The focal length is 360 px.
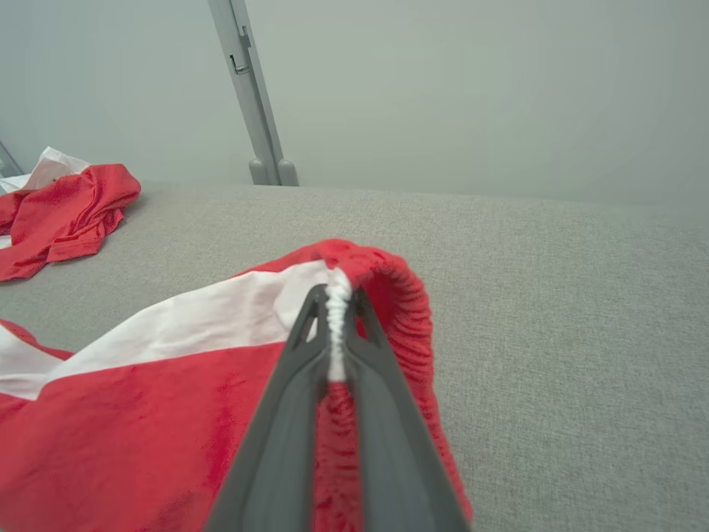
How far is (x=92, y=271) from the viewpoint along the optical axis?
35.7cm

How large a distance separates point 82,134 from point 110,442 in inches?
40.17

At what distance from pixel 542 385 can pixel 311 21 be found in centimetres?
60.0

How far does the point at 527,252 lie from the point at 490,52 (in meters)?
0.37

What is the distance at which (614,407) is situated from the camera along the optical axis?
0.719ft

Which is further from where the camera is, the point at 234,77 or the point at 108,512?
the point at 234,77

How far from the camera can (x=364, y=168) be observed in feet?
2.38

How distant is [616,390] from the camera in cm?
22.6

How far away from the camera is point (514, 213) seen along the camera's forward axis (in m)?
0.37

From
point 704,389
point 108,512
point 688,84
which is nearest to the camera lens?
point 108,512

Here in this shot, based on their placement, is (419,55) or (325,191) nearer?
(325,191)

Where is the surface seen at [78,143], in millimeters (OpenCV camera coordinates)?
(-727, -324, 896)

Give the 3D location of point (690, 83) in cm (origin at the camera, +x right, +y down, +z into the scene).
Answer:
(43.7, -23.7, 49.1)

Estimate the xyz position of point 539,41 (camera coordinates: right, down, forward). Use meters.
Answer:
(0.251, -0.305, 0.509)

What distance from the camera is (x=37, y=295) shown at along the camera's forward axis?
34.2 centimetres

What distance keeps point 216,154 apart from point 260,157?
11.5 centimetres

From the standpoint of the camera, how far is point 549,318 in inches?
10.50

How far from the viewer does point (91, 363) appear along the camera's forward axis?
0.16m

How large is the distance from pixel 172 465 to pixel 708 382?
11.68 inches

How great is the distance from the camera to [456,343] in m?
0.26

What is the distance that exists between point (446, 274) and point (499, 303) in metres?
0.05

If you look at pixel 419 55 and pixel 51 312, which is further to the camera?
pixel 419 55

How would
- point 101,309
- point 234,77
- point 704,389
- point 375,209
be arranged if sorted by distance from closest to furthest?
1. point 704,389
2. point 101,309
3. point 375,209
4. point 234,77
